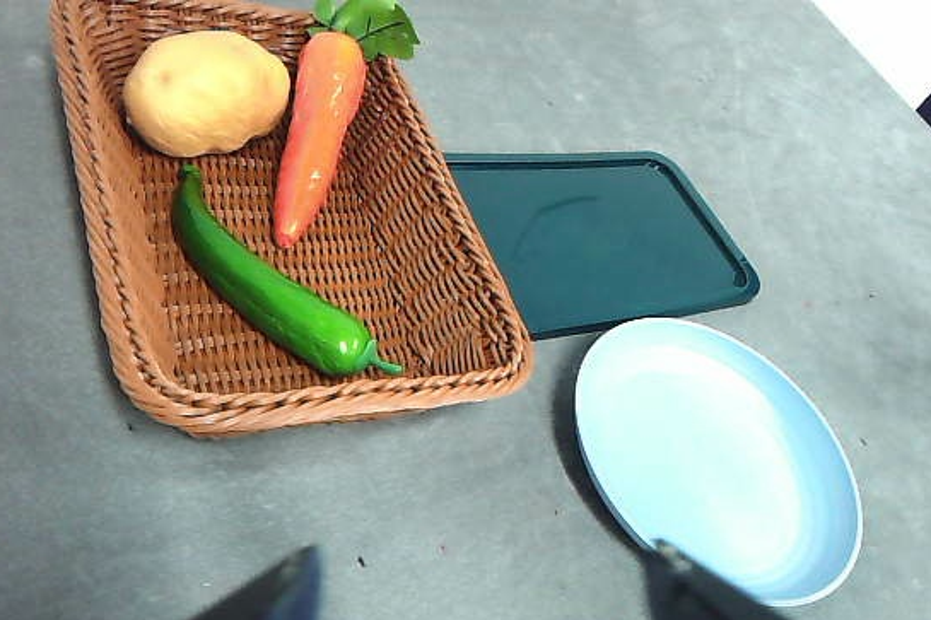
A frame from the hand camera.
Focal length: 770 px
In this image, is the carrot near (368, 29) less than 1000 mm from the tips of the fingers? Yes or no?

Yes

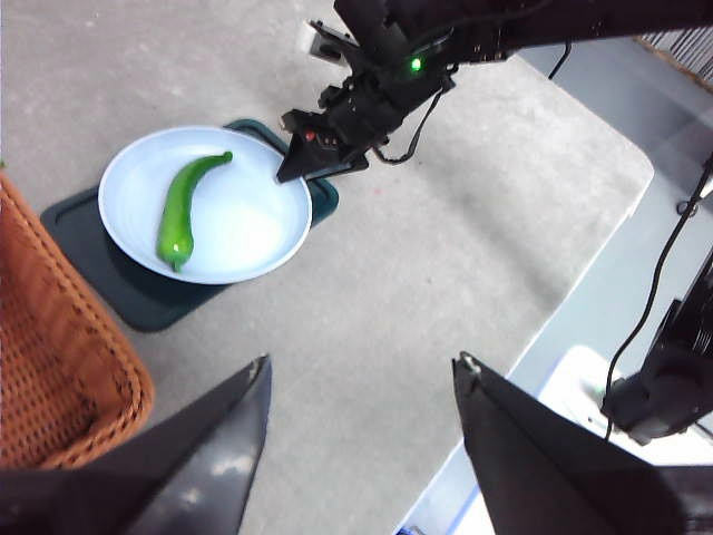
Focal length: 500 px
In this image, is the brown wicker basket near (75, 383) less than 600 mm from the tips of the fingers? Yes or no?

Yes

